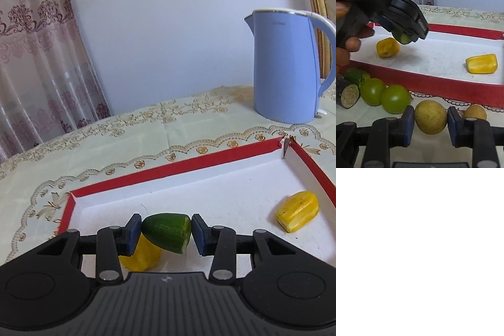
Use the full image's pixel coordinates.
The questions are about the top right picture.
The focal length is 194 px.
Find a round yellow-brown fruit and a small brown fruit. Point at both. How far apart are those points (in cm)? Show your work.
Round yellow-brown fruit: at (431, 116), depth ≈ 13.2 cm
Small brown fruit: at (475, 112), depth ≈ 19.9 cm
Offset in the image plane ≈ 5.0 cm
Depth offset = 19.9 - 13.2 = 6.7 cm
Distance = √(offset in the image plane² + depth offset²) = √(5.0² + 6.7²) = 8.4 cm
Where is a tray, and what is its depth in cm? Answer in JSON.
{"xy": [457, 91], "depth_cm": 23.6}
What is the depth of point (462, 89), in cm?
23.3
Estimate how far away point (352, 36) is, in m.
0.195
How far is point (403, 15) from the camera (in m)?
0.194
